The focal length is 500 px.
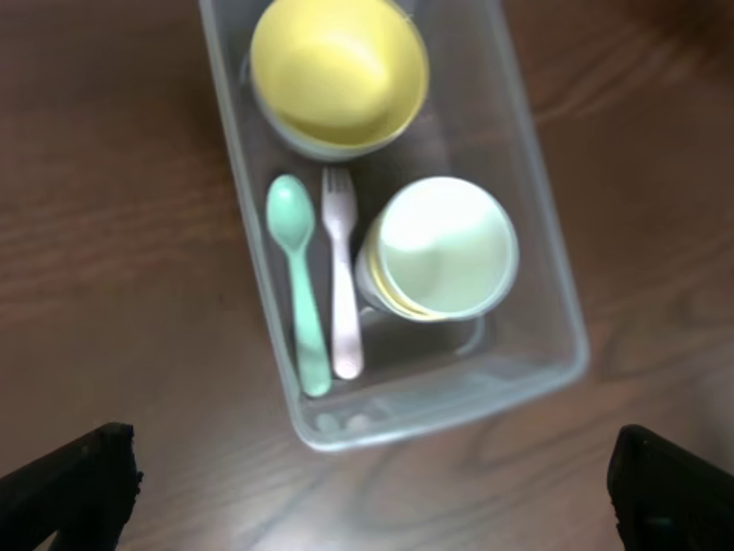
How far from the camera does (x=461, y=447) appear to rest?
384mm

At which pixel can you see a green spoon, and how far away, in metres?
[297,276], 0.358 metres

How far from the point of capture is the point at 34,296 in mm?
335

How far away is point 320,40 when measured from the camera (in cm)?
34.7

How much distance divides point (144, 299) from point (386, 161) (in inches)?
8.23

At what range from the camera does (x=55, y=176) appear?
1.137 feet

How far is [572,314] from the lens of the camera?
0.304m

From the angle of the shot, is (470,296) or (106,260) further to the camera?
(106,260)

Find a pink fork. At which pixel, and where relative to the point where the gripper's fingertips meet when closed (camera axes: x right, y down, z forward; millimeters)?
[343, 276], offset (-17, -33, 277)

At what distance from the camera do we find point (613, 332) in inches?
16.64

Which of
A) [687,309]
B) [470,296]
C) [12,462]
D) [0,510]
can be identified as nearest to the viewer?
[0,510]

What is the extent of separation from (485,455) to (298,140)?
0.274 metres

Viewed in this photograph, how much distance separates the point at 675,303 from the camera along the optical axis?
0.438 m

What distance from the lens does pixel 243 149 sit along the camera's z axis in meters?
0.376

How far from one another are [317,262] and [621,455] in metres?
0.304

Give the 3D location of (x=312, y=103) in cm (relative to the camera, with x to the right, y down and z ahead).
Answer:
(-3.8, -11.9, 34.4)

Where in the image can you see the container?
(424, 401)

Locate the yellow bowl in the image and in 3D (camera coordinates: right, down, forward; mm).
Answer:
(335,69), at (-22, -146, 352)

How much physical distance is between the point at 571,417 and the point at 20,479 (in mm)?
408

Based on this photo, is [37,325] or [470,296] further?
[37,325]

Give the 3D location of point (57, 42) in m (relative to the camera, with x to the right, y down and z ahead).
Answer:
(-0.225, -0.170, 0.357)
